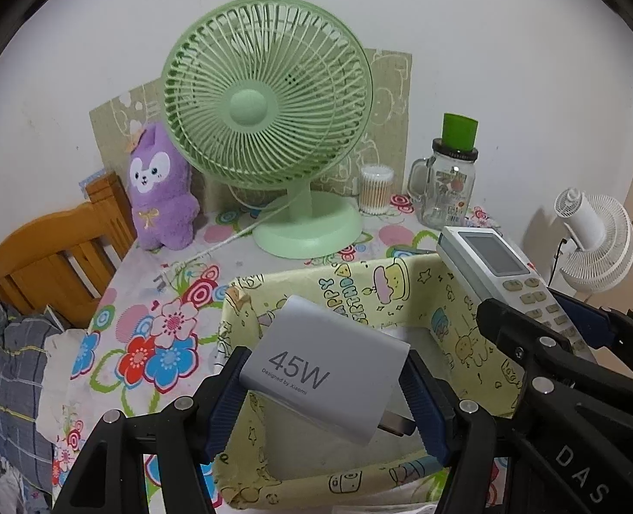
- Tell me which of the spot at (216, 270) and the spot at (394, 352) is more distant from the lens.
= spot at (216, 270)
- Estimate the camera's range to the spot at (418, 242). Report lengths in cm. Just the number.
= 38.2
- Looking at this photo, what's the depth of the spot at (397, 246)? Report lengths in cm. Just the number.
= 37.5
